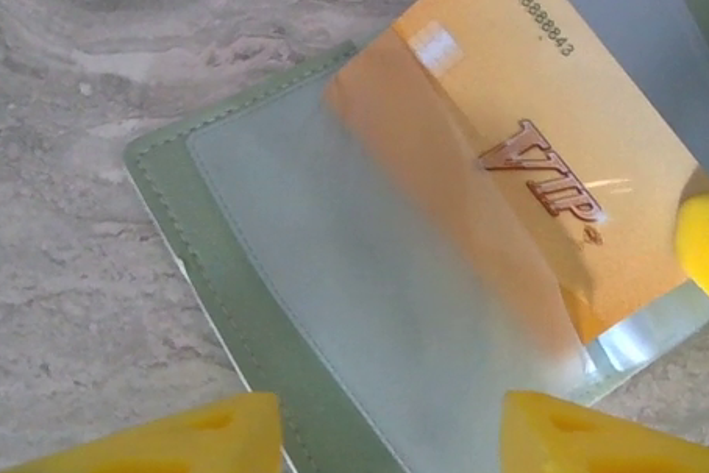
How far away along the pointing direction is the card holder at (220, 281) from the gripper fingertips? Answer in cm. 4.3
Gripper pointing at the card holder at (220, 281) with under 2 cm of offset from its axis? no
